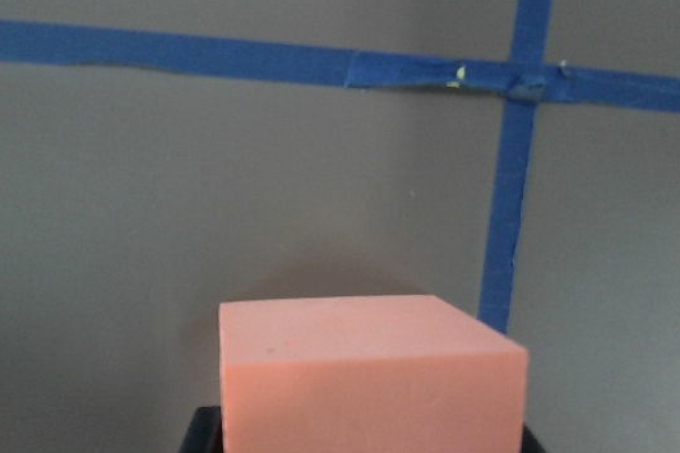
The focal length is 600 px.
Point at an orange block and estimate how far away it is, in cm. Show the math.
Location: (373, 407)
Edges: (225, 447), (518, 447)
Size in pixels = 518 - 225 = 293 px
Real size ≈ 6.0 cm
Distance from the camera = focal length × real size / size in pixels = 600 × 6.0 / 293 = 12.3 cm
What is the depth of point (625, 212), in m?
0.18
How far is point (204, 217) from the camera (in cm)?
16.5
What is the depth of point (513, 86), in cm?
16.9
